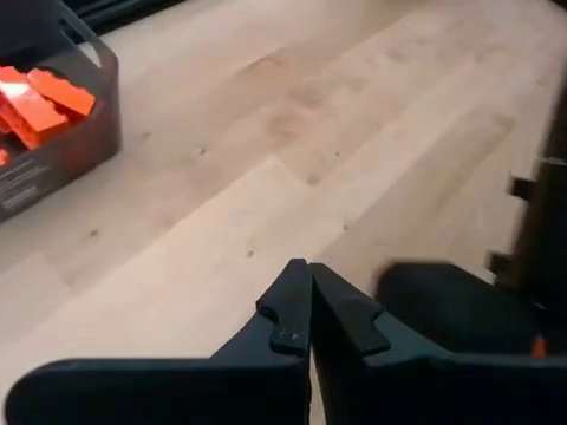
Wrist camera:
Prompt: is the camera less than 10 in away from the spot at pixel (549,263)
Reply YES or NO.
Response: YES

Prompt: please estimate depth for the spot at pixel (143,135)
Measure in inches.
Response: about 13.1 in

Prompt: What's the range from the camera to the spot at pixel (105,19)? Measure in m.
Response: about 0.369 m

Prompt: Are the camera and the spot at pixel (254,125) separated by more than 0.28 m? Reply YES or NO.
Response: YES

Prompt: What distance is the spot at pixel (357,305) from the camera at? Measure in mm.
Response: about 77 mm

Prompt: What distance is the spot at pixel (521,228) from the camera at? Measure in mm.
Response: about 199 mm

